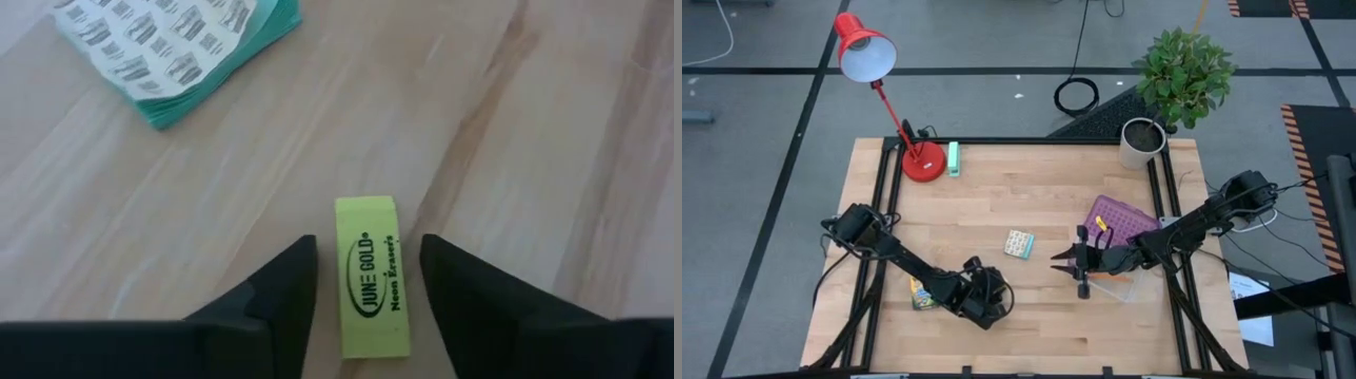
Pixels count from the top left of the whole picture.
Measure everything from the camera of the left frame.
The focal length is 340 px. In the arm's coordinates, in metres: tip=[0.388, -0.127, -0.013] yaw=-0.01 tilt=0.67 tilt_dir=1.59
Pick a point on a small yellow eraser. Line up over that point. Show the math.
Small yellow eraser: pixel (372, 276)
Where the gripper would land: (370, 252)
Error right in the picture ≈ 0.000 m
Error up in the picture ≈ -0.007 m
Picture right, in the arm's axes = (cos(yaw), sin(yaw)) = (cos(-0.01), sin(-0.01)) = (1.000, -0.010)
Picture up, in the arm's axes = (-sin(yaw), cos(yaw)) = (0.010, 1.000)
Move = error right * picture right + error up * picture up = 0.000 * (1.000, -0.010) + (-0.007) * (0.010, 1.000) = (0.000, -0.007) m
New position = tip + move = (0.388, -0.127) + (0.000, -0.007) = (0.388, -0.134) m
Distance to move = sqrt(0.000^2 + (-0.007)^2) = 0.007 m
Lined up already (within 0.02 m)? 0.007 < 0.02, so yes
